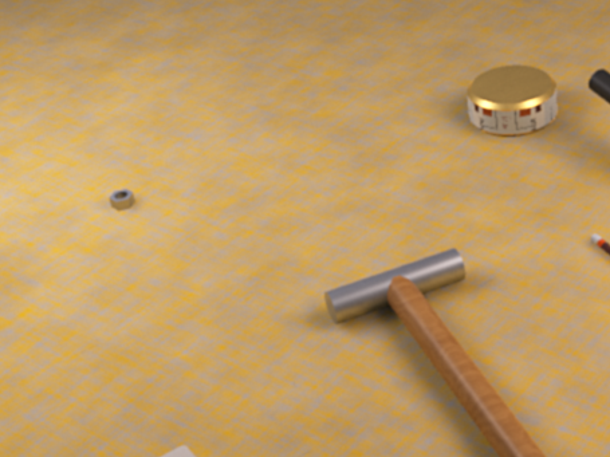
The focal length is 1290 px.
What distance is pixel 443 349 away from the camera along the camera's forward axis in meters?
0.925

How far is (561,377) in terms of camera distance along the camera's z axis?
0.917 metres

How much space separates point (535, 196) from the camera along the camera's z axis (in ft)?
3.653

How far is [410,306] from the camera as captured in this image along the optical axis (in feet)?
3.191

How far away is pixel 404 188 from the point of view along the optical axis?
1.156 metres

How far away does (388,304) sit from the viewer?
100.9 cm

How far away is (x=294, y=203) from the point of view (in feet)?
3.817

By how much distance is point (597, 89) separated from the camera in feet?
3.685

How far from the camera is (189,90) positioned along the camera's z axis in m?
1.377
